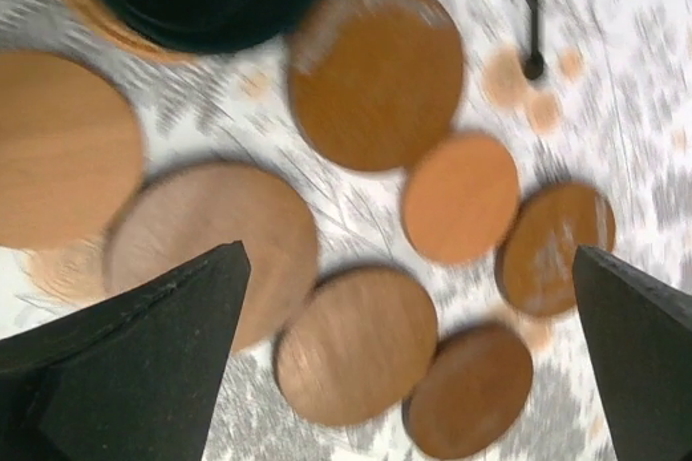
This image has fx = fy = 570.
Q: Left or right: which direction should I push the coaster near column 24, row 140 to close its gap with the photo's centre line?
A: right
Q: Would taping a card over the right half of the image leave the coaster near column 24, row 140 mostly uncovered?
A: yes
